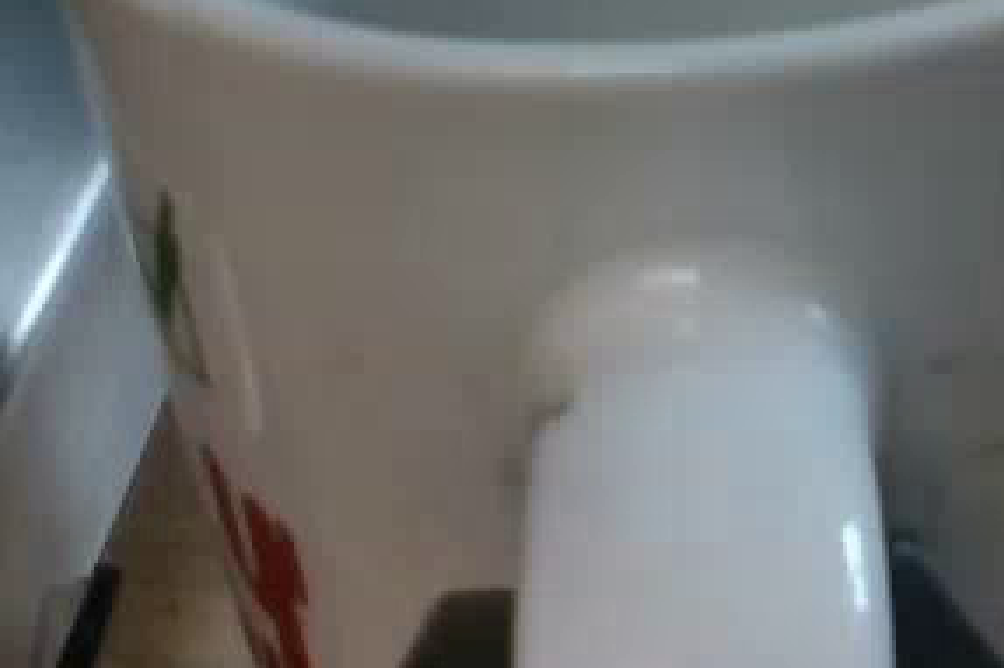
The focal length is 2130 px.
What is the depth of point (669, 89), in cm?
10.1
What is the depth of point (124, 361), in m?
0.205
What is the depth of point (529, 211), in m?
0.106
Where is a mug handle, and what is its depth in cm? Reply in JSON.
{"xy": [704, 662], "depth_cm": 8.6}
